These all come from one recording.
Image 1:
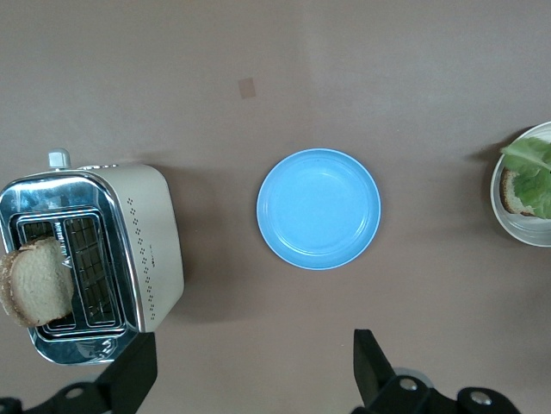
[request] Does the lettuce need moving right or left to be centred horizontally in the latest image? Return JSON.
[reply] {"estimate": "left"}
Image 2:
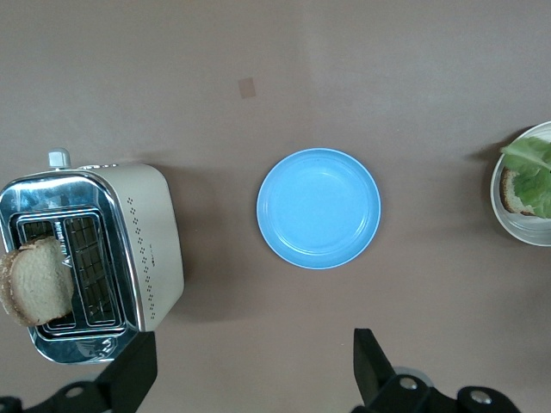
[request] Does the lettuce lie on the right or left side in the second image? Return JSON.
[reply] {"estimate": "right"}
